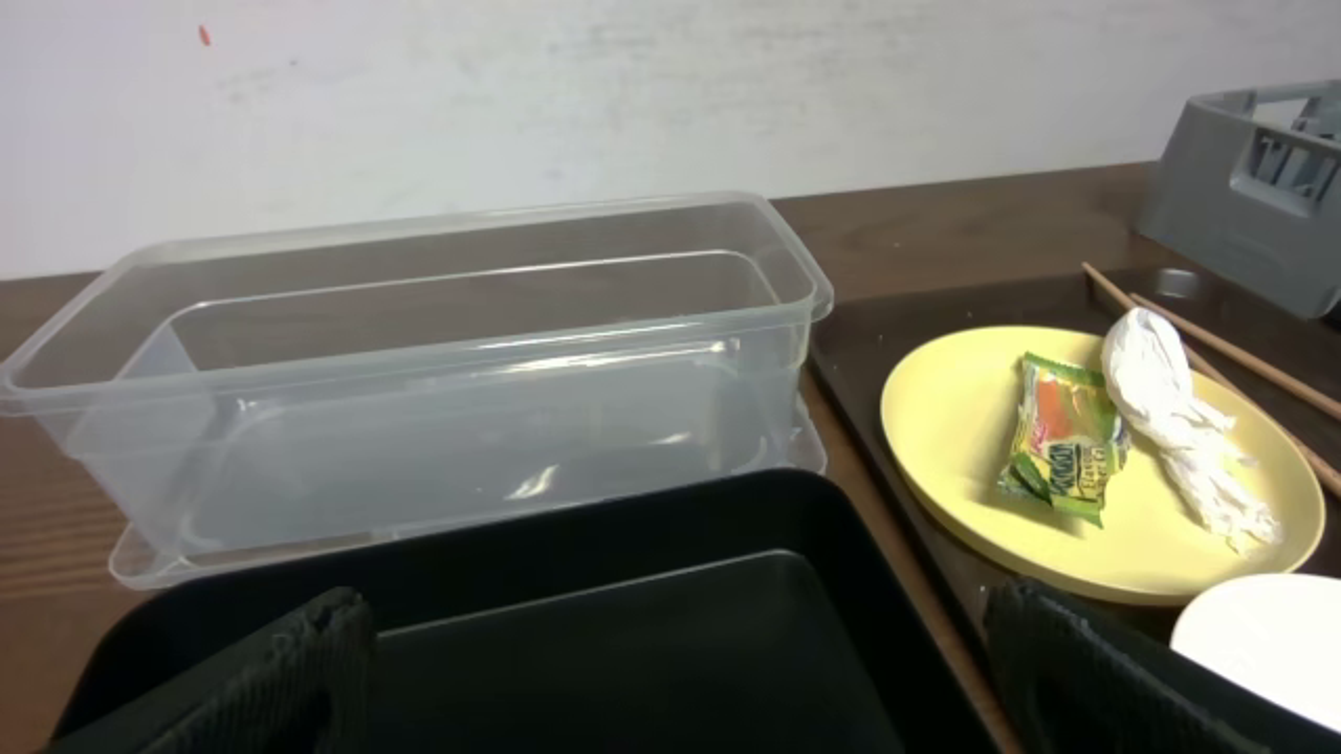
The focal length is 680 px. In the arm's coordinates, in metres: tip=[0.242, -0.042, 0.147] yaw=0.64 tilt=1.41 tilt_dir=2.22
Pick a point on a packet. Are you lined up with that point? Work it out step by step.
Packet: pixel (1069, 447)
Where the gripper would land, going straight down: below the picture
Error right in the picture ≈ 0.185 m
Error up in the picture ≈ 0.185 m
Picture right, in the arm's axes = (cos(yaw), sin(yaw)) = (cos(0.64), sin(0.64)) = (0.802, 0.597)
Picture up, in the arm's axes = (-sin(yaw), cos(yaw)) = (-0.597, 0.802)
Move = error right × picture right + error up × picture up = 0.185 × (0.802, 0.597) + 0.185 × (-0.597, 0.802) = (0.038, 0.259) m
Goal = tip + move = (0.242, -0.042) + (0.038, 0.259) = (0.280, 0.217) m
Distance to move = √(0.038² + 0.259²) = 0.262 m
Lined up (within 0.02 m)? 0.262 ≥ 0.02, so no
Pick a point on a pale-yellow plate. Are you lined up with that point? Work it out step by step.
Pale-yellow plate: pixel (1147, 562)
Where the gripper would land, going straight down: below the picture
Error right in the picture ≈ 0.197 m
Error up in the picture ≈ 0.129 m
Picture right, in the arm's axes = (cos(yaw), sin(yaw)) = (cos(0.64), sin(0.64)) = (0.802, 0.597)
Picture up, in the arm's axes = (-sin(yaw), cos(yaw)) = (-0.597, 0.802)
Move = error right × picture right + error up × picture up = 0.197 × (0.802, 0.597) + 0.129 × (-0.597, 0.802) = (0.081, 0.221) m
Goal = tip + move = (0.242, -0.042) + (0.081, 0.221) = (0.323, 0.179) m
Distance to move = √(0.081² + 0.221²) = 0.235 m
Lined up (within 0.02 m)? 0.235 ≥ 0.02, so no
